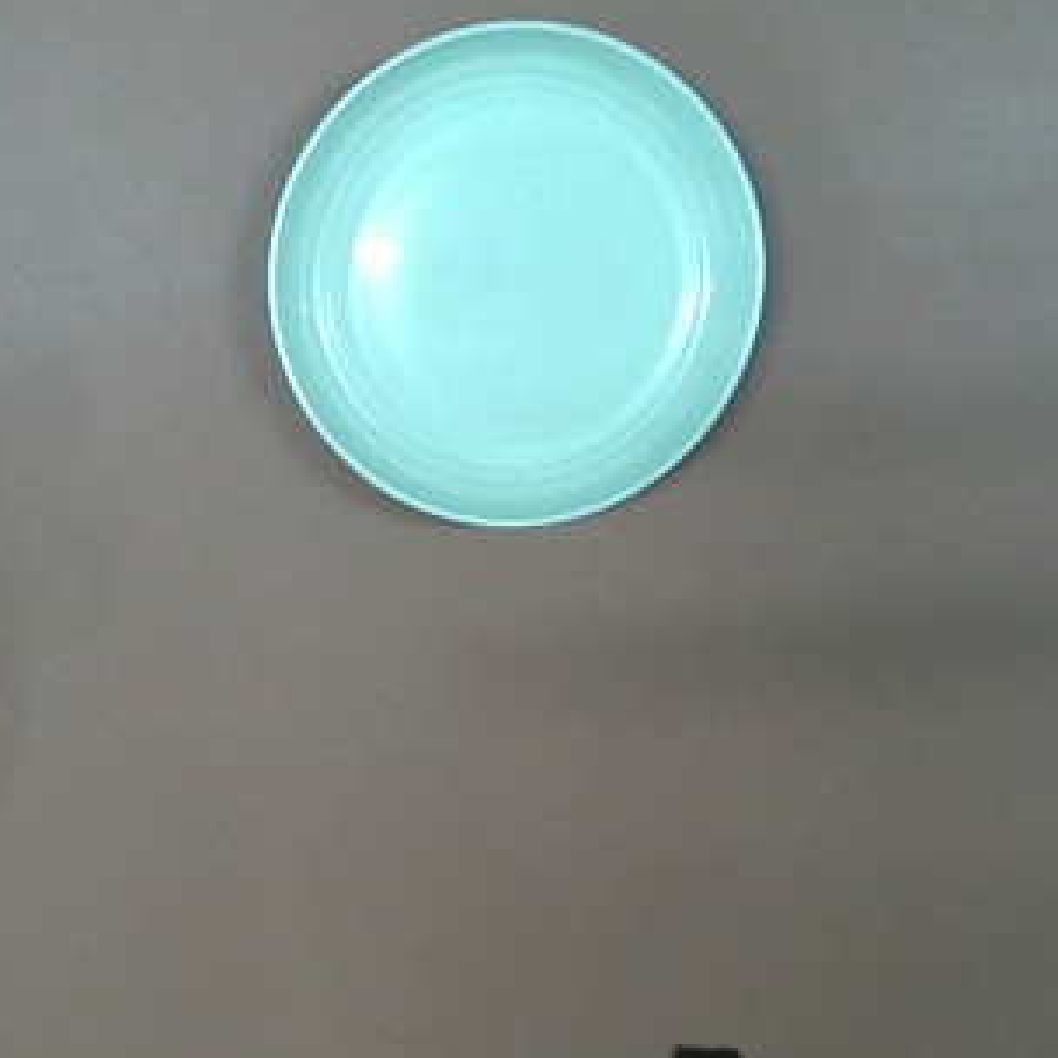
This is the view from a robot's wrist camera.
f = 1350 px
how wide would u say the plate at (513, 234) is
199mm.
